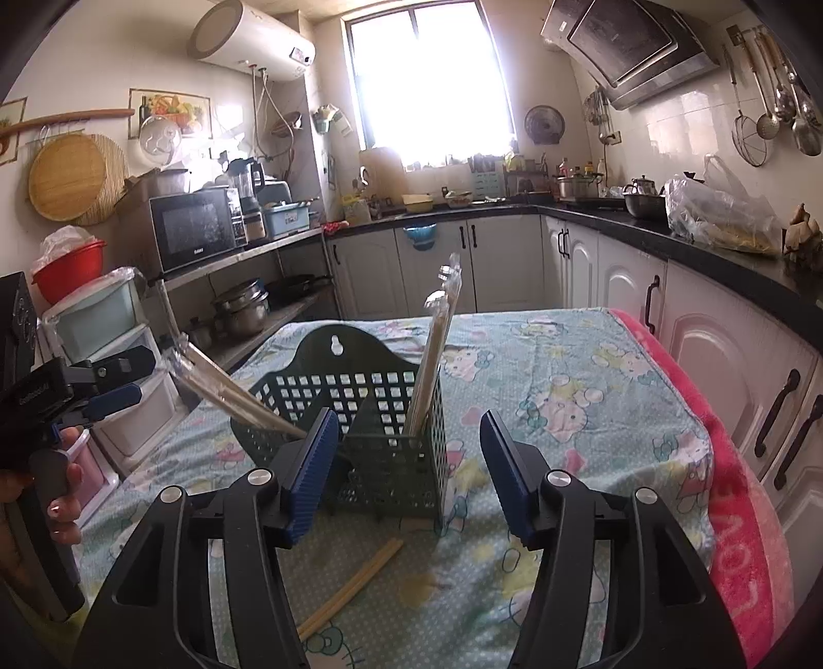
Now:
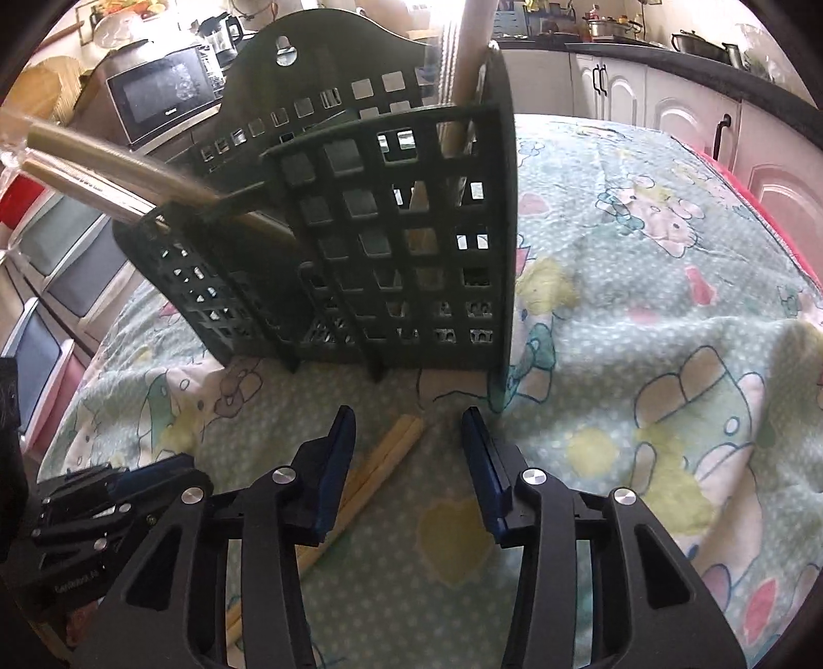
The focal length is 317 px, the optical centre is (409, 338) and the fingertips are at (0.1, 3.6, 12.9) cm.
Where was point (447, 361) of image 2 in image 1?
[413, 514]
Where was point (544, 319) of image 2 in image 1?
[463, 494]
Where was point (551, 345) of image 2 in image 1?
[465, 506]
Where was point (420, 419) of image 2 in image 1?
[400, 540]
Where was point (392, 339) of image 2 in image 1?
[387, 503]
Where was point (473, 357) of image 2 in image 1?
[425, 513]
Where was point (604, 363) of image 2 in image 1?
[492, 513]
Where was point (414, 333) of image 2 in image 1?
[397, 502]
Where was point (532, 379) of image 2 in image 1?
[455, 522]
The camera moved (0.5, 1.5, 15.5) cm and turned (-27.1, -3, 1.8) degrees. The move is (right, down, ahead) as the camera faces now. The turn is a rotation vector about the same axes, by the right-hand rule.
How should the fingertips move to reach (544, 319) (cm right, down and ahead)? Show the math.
Same point in image 1: (463, 494)
Lens distortion: large, but it has little effect on this depth
Without the rotation = (463, 494) rotated by (27.1, 3, -1.8) degrees = (476, 332)
Parallax in x = 476 - 544 = -68 px
Pixels from centre = 476 - 409 = 67 px
Depth = (focal length × move right - pixels from centre × move ahead) / parallax = (317 × 0.5 - 67 × 15.5) / (-68) = (158.5 - 1038.5) / (-68) = -880 / (-68) = 12.9 cm
Right of the camera ≈ 6.0 cm
Down from the camera ≈ -0.8 cm
From the fingertips = (right, down, depth) - fingertips = (6.0, -0.8, 12.9) - (0.1, 3.6, 12.9) = (5.9, -4.4, 0.0) cm
Between the fingers? no
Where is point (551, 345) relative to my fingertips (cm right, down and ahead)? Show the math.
Same point in image 1: (465, 506)
Lens distortion: large, but it has little effect on this depth
Without the rotation = (465, 506) rotated by (27.1, 3, -1.8) degrees = (477, 341)
Parallax in x = 477 - 551 = -74 px
Pixels from centre = 477 - 409 = 68 px
Depth = (focal length × move right - pixels from centre × move ahead) / parallax = (317 × 0.5 - 68 × 15.5) / (-74) = (158.5 - 1054) / (-74) = -895.5 / (-74) = 12.1 cm
Right of the camera ≈ 5.8 cm
Down from the camera ≈ 0.3 cm
From the fingertips = (right, down, depth) - fingertips = (5.8, 0.3, 12.1) - (0.1, 3.6, 12.9) = (5.7, -3.3, -0.8) cm
Between the fingers? no
